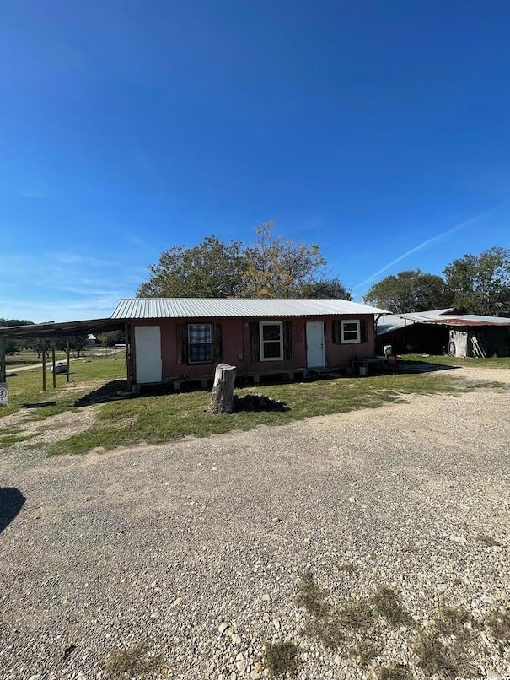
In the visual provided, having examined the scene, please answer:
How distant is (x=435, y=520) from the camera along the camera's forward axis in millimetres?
3264

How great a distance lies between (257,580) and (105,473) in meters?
2.90

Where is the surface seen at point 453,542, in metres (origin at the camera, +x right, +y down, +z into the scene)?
(1.75, 1.79, 2.93)

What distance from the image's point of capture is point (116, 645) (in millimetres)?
2050

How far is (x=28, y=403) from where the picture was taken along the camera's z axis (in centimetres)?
961

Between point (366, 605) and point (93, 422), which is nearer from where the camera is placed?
point (366, 605)

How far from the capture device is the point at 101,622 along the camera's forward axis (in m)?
2.21

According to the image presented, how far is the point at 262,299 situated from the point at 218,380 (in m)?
9.50

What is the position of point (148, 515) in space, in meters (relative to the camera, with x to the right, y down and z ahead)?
(-1.12, 1.85, 3.48)

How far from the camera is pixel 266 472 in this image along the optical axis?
4.49 metres

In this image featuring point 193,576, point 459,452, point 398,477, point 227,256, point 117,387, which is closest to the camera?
point 193,576

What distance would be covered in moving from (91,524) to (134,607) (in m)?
1.29

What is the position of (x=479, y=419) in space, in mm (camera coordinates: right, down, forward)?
(4610, 1635, 6767)

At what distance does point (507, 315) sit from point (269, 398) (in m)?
41.6

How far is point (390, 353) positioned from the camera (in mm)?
15709

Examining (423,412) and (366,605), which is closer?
(366,605)

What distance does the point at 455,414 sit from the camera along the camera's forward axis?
7.18 metres

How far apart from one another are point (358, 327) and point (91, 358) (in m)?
27.8

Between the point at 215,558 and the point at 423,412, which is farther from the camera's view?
the point at 423,412

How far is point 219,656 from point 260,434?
419cm

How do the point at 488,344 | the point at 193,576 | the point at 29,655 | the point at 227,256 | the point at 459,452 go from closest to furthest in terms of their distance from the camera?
the point at 29,655 < the point at 193,576 < the point at 459,452 < the point at 488,344 < the point at 227,256

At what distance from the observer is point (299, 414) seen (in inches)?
295

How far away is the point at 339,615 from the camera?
86.8 inches
